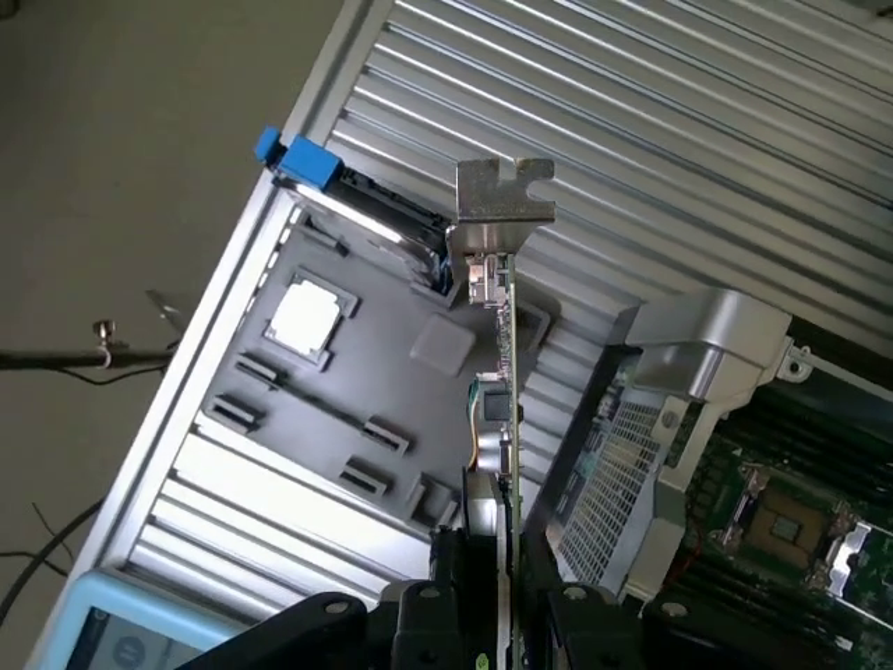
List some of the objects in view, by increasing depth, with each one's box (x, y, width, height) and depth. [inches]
1. black and blue device: [255, 127, 198, 168]; 11.2 in
2. black and blue device: [38, 570, 208, 100]; 15.5 in
3. green motherboard: [666, 391, 227, 279]; 16.3 in

